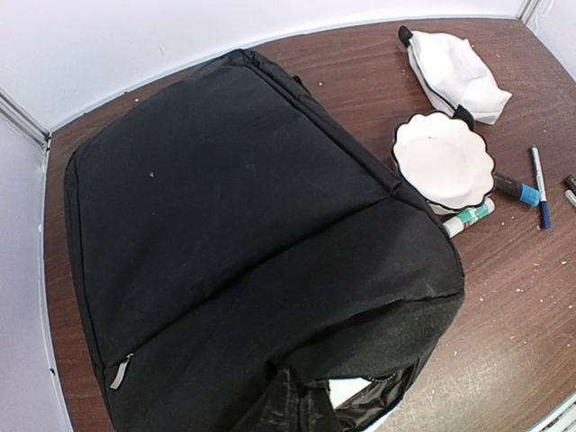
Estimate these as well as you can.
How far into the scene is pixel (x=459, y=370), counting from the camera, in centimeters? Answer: 28.8 cm or so.
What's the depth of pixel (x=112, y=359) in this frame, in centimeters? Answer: Its depth is about 17.8 cm.
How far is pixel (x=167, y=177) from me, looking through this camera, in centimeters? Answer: The camera is 25.2 cm from pixel (x=167, y=177).
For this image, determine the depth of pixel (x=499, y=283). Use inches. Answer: That's 12.4 in.
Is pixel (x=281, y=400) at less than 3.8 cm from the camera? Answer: no
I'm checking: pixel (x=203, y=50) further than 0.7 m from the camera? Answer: no
